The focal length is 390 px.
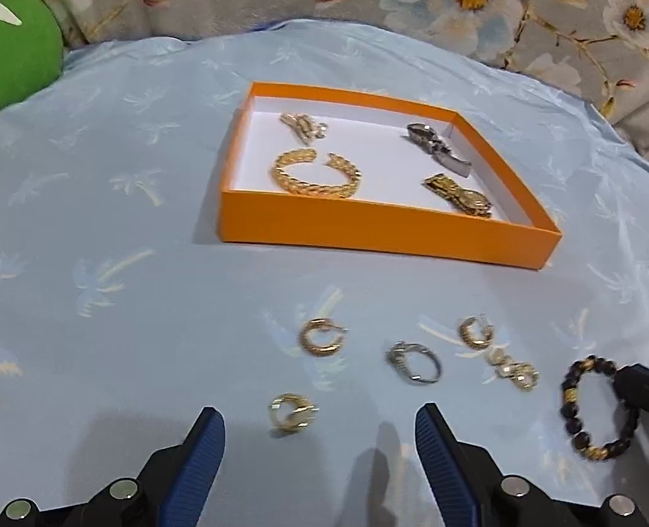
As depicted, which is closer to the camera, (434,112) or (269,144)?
(269,144)

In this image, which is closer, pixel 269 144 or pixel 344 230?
pixel 344 230

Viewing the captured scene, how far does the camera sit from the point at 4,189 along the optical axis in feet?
0.722

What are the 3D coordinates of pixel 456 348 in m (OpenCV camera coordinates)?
(0.063, 0.039, 0.175)

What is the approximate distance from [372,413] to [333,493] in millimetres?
37

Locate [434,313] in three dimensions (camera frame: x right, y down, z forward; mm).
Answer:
(55, 25, 189)

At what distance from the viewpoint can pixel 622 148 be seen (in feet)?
1.810

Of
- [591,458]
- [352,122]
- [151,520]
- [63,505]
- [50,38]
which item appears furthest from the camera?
[50,38]

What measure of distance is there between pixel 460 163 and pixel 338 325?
8.40 inches

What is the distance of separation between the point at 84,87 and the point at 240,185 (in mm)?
301

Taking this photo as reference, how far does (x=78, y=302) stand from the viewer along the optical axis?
0.159 meters

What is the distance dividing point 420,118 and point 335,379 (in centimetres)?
30.6

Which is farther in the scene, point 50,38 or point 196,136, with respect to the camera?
point 50,38

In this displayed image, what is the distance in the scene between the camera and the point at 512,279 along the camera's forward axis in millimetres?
222

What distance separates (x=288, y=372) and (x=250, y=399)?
0.020 meters

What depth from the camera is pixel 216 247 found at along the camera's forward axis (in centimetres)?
20.1

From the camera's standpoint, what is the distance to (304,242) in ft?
0.682

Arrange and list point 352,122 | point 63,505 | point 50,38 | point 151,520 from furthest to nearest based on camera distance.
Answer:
point 50,38
point 352,122
point 63,505
point 151,520

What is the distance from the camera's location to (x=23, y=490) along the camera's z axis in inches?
3.56

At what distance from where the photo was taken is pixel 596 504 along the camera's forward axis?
0.383 ft

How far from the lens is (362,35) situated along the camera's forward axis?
488 mm

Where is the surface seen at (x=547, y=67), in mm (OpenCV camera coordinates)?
(384, -354, 533)

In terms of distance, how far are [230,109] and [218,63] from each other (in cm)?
12.8
